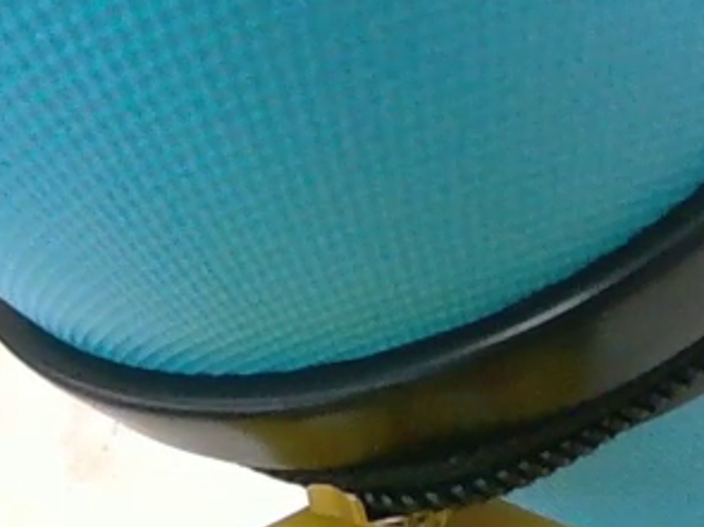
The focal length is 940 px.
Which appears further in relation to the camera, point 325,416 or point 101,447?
point 101,447

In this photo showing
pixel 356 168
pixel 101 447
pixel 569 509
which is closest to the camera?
pixel 356 168

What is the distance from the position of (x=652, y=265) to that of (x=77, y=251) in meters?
0.039

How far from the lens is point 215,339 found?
69 millimetres

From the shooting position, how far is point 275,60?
0.052m

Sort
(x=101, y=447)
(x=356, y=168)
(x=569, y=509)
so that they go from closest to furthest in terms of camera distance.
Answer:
(x=356, y=168), (x=569, y=509), (x=101, y=447)

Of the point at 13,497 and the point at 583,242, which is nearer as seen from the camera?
the point at 583,242

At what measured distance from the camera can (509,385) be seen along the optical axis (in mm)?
68

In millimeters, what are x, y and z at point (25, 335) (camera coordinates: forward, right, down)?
(81, -27, 6)

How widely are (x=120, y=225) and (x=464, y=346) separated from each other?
2.5cm

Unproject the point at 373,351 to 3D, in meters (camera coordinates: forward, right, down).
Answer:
(0.068, 0.002, 0.006)

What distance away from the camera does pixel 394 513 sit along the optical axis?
0.252 ft

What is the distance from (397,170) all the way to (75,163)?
0.065 feet

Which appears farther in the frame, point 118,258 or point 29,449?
point 29,449

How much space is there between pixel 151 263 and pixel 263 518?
0.148m

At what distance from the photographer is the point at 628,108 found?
2.32 inches

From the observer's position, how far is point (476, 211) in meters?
0.061

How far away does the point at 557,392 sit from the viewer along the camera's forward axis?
2.75 inches

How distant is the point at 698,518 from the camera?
0.125m

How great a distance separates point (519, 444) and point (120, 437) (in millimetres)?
176

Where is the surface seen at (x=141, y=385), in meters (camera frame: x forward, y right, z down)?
(0.075, -0.016, 0.009)

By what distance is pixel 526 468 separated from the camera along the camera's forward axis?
75 mm
